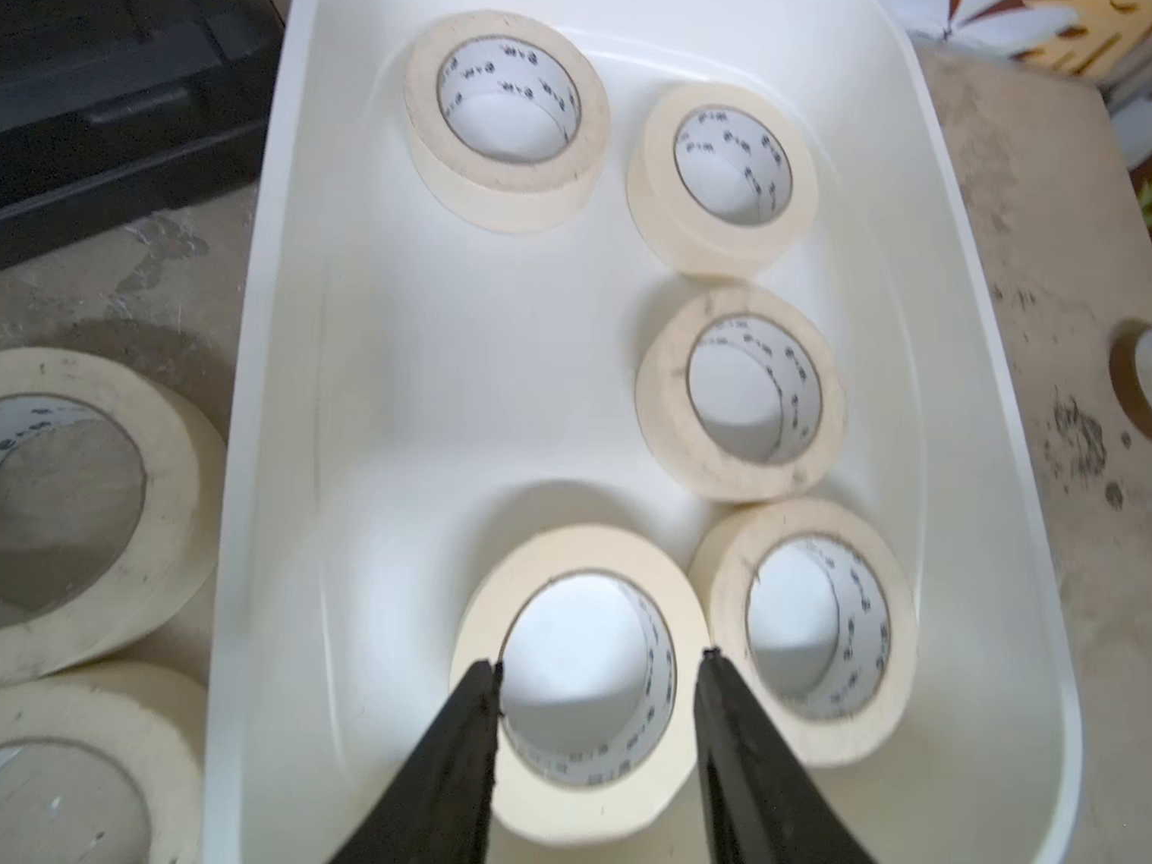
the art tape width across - 12 cm.
